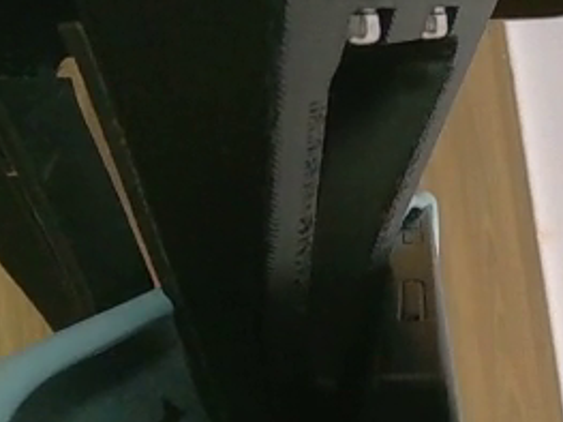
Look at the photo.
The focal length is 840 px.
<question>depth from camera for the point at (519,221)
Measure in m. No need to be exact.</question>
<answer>about 0.50 meters</answer>
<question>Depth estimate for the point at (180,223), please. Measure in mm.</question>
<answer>about 81 millimeters</answer>
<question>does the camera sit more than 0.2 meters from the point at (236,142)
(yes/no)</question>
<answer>no</answer>
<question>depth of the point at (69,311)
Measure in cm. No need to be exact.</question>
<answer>about 10 centimeters</answer>
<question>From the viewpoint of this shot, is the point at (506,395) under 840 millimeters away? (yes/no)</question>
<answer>yes</answer>
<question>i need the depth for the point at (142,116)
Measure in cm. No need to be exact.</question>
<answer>about 7 centimeters</answer>
